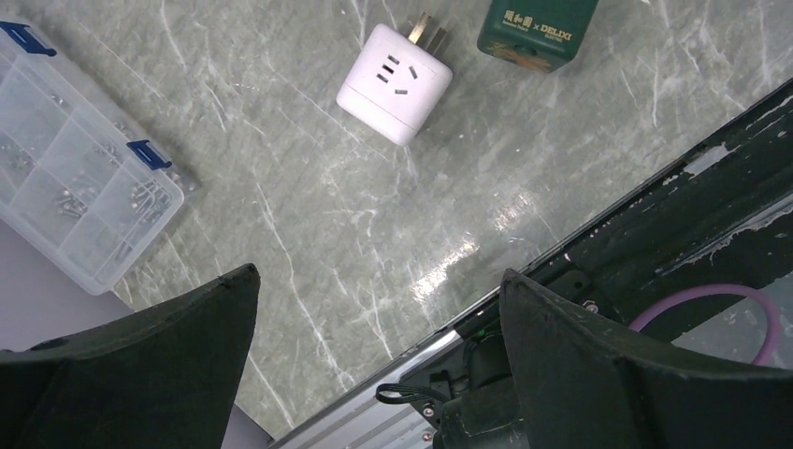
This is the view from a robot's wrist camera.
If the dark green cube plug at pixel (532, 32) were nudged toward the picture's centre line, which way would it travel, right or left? left
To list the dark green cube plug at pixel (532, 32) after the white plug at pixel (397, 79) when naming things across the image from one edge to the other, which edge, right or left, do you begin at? left
